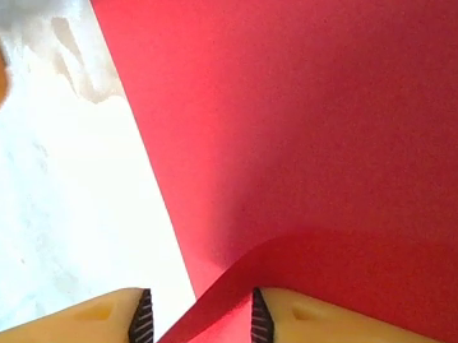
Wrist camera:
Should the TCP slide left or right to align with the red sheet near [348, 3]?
Right.
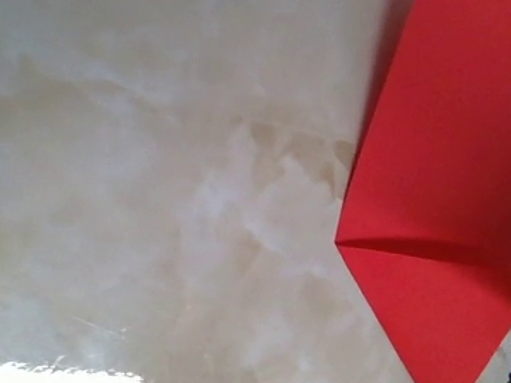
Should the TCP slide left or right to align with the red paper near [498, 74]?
Right.
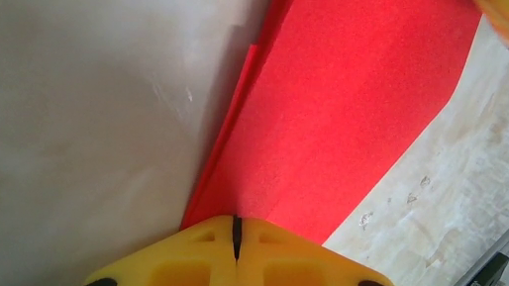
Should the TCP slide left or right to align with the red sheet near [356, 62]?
Right.
